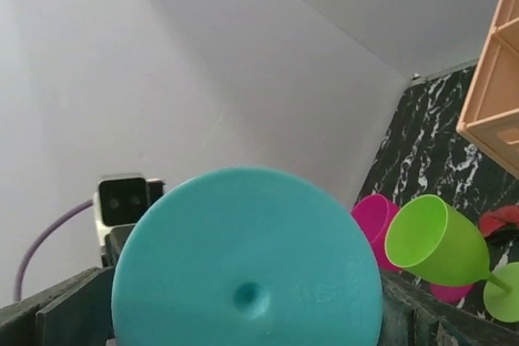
To start with the rightmost of the two items in the image, which should the arm pick up, the green cup at (459, 250) or the magenta cup at (375, 211)?
A: the green cup
B: the magenta cup
A
To keep a tool well away from the magenta cup at (375, 211), on which side of the green cup at (459, 250) should it wait, left or right in the image?
A: left
B: right
B
